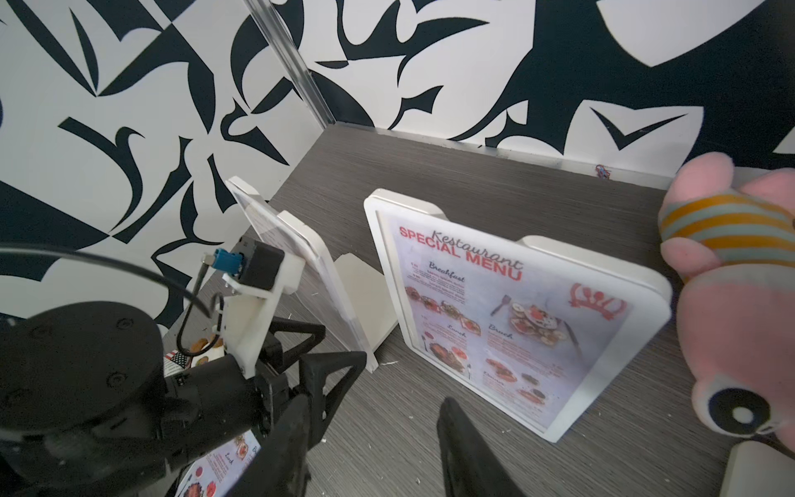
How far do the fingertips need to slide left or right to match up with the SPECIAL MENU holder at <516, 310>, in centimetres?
Something like 7.9 centimetres right.
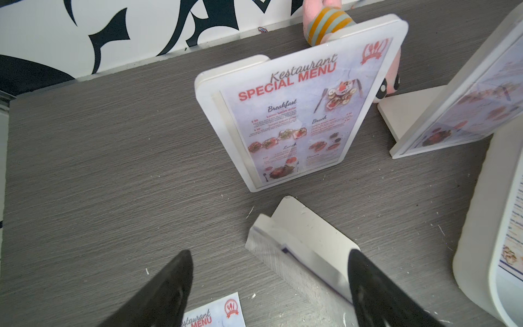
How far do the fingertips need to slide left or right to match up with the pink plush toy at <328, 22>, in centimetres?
Something like 10.7 centimetres right.
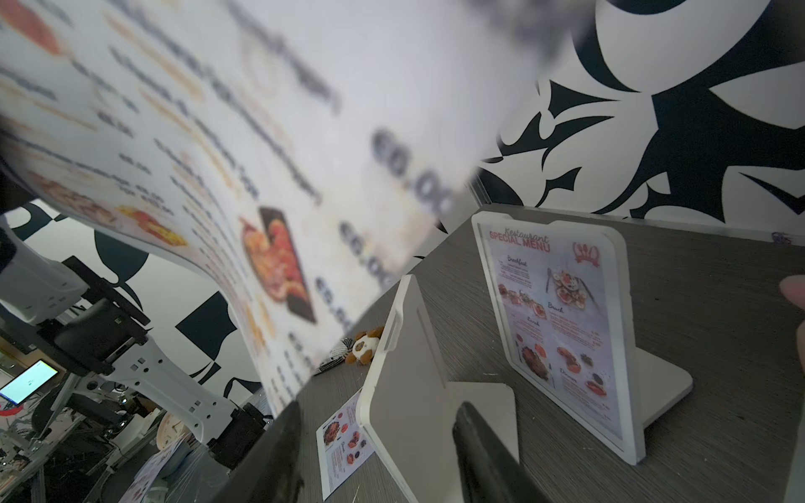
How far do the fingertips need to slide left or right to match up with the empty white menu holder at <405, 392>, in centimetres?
Something like 1.6 centimetres right.
